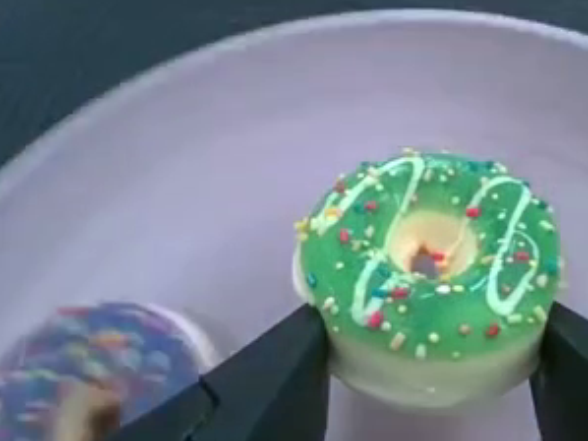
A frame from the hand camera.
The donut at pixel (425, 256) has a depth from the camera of 3.9 inches.
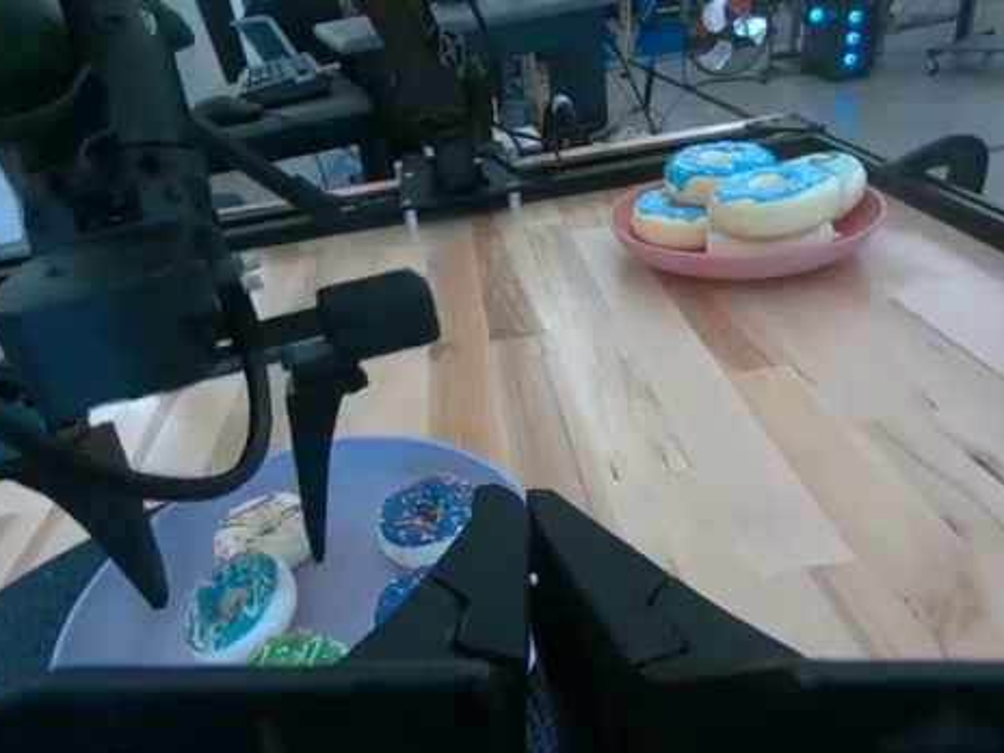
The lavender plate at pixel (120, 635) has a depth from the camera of 11.0 inches.
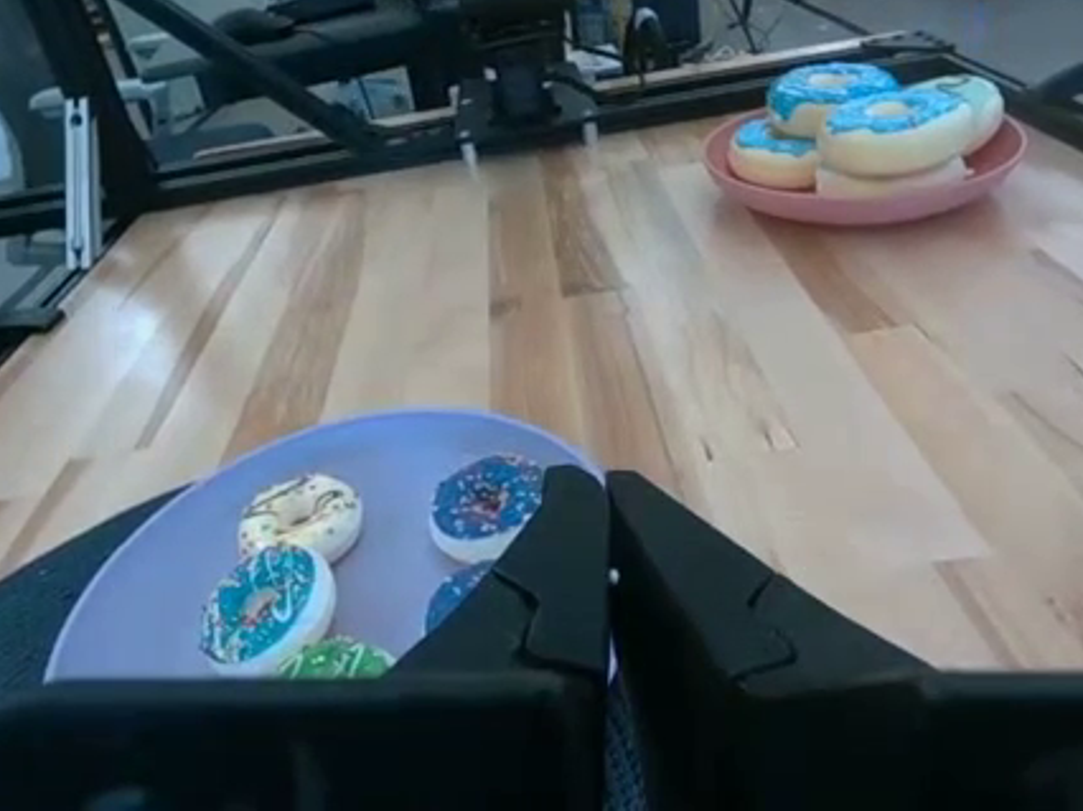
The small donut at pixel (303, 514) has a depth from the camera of 12.4 inches.
